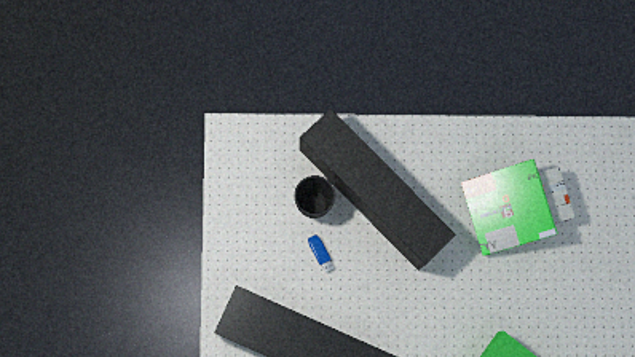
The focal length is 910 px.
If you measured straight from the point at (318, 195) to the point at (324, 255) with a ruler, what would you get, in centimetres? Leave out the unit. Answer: 8.2
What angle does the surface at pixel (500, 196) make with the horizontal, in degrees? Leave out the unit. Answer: 25
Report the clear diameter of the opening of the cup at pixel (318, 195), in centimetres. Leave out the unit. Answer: 4.6
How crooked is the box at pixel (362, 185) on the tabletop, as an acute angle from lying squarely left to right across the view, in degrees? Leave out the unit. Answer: 46
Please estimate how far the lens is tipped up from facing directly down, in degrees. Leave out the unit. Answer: 12
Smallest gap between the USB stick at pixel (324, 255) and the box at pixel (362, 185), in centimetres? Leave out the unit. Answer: 6.2
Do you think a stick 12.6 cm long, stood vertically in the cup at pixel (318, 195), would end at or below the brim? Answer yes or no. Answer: No.
